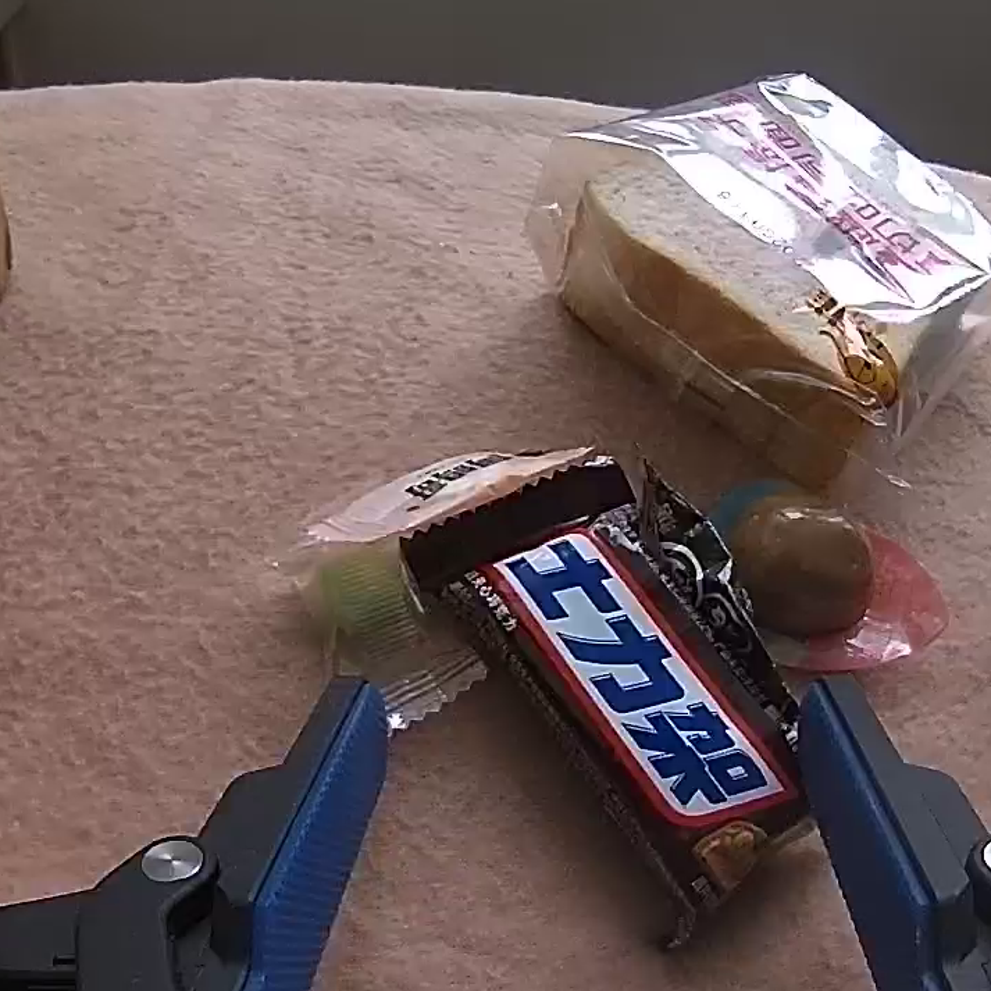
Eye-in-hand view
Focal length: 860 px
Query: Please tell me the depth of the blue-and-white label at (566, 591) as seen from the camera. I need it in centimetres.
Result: 13.5
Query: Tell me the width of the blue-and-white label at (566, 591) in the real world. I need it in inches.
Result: 0.7
